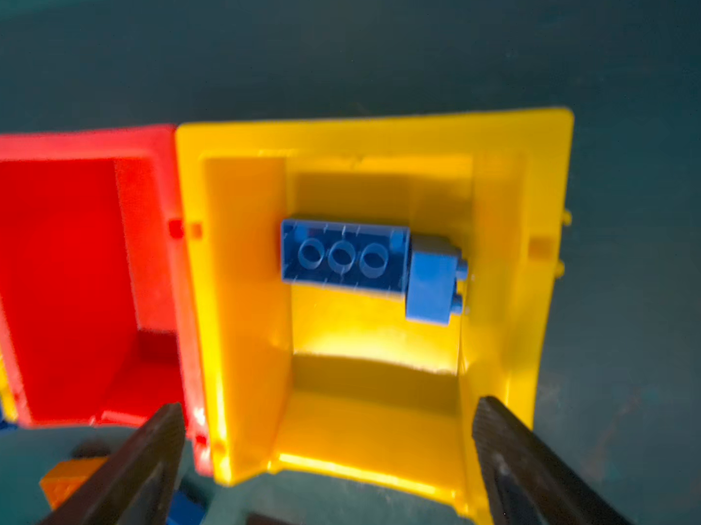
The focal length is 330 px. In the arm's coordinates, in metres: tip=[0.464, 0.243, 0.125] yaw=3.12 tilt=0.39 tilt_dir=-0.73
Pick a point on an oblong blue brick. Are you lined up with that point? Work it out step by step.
Oblong blue brick: pixel (345, 258)
Spot straight below the gripper: (365, 284)
Error right in the image: about -0.007 m
Error up in the image: about 0.022 m
Image right, in the arm's axes = (cos(yaw), sin(yaw)) = (cos(3.12), sin(3.12)) = (-1.000, 0.022)
Image up, in the arm's axes = (-sin(yaw), cos(yaw)) = (-0.022, -1.000)
Move = error right * image right + error up * image up = -0.007 * (-1.000, 0.022) + 0.022 * (-0.022, -1.000) = (0.007, -0.022) m
New position = tip + move = (0.464, 0.243) + (0.007, -0.022) = (0.471, 0.221) m
Distance to move = sqrt(0.007^2 + (-0.022)^2) = 0.023 m
Lined up (within 0.02 m)? 0.023 >= 0.02, so no
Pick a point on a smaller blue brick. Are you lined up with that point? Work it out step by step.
Smaller blue brick: pixel (432, 282)
Spot straight below the gripper: (365, 284)
Error right in the image: about 0.035 m
Error up in the image: about 0.018 m
Image right, in the arm's axes = (cos(yaw), sin(yaw)) = (cos(3.12), sin(3.12)) = (-1.000, 0.022)
Image up, in the arm's axes = (-sin(yaw), cos(yaw)) = (-0.022, -1.000)
Move = error right * image right + error up * image up = 0.035 * (-1.000, 0.022) + 0.018 * (-0.022, -1.000) = (-0.035, -0.017) m
New position = tip + move = (0.464, 0.243) + (-0.035, -0.017) = (0.429, 0.226) m
Distance to move = sqrt((-0.035)^2 + (-0.017)^2) = 0.039 m
Lined up (within 0.02 m)? 0.039 >= 0.02, so no
